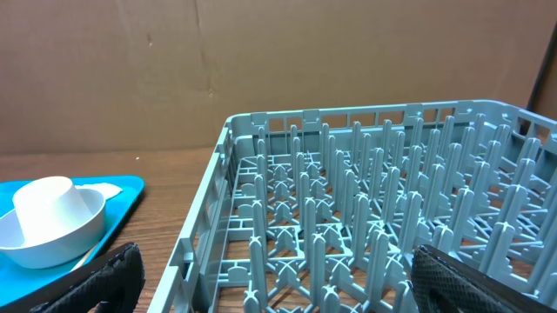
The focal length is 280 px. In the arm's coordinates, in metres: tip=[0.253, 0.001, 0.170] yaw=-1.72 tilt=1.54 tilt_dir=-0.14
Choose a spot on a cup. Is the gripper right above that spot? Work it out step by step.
Cup: pixel (43, 204)
Going straight down, the gripper lands: below the image
Error right in the image ~ -0.274 m
Error up in the image ~ 0.189 m
Image right, in the arm's axes = (cos(yaw), sin(yaw)) = (cos(-1.72), sin(-1.72)) = (-0.149, -0.989)
Image up, in the arm's axes = (-sin(yaw), cos(yaw)) = (0.989, -0.149)
Move = error right * image right + error up * image up = -0.274 * (-0.149, -0.989) + 0.189 * (0.989, -0.149) = (0.228, 0.243) m
Target = tip + move = (0.253, 0.001) + (0.228, 0.243) = (0.481, 0.244) m
Length of the move = sqrt(0.228**2 + 0.243**2) = 0.333 m
Lined up (within 0.02 m)? 0.333 >= 0.02, so no
